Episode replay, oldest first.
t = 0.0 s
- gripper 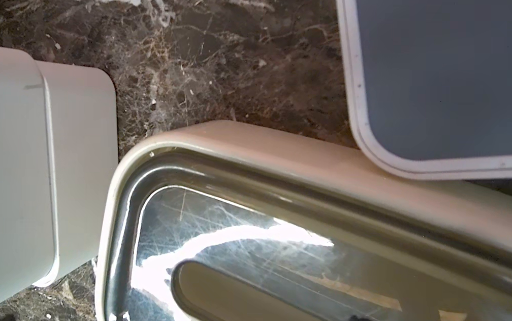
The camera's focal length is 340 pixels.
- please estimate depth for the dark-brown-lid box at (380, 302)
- about 12.6 centimeters
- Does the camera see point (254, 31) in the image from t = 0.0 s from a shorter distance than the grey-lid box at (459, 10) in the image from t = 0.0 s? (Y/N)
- N
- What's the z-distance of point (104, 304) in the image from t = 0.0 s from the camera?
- about 15.4 centimeters
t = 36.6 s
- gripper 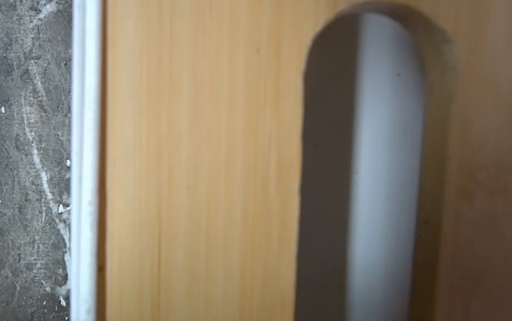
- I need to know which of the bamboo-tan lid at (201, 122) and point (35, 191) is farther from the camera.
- point (35, 191)
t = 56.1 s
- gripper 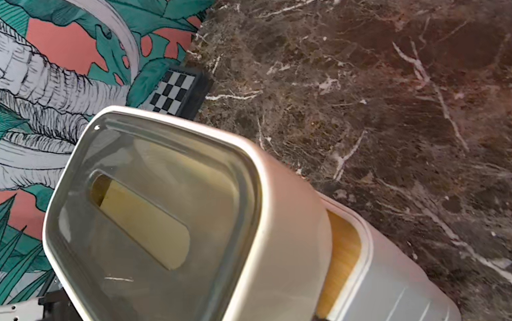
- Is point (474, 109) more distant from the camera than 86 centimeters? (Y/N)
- N
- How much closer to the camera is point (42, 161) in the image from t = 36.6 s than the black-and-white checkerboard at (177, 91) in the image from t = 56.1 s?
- 41.5 centimeters
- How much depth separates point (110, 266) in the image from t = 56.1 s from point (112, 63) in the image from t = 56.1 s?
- about 53.8 centimeters
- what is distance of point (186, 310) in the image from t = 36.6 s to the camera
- about 7.5 centimeters
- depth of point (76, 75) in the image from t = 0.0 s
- about 18.7 centimeters
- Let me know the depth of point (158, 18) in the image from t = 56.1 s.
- about 77.0 centimeters
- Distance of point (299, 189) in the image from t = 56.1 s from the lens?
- about 15.3 centimeters
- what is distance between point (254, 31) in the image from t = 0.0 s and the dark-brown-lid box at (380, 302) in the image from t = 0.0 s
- about 13.2 centimeters
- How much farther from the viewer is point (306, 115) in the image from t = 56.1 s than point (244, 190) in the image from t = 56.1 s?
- about 40.4 centimeters
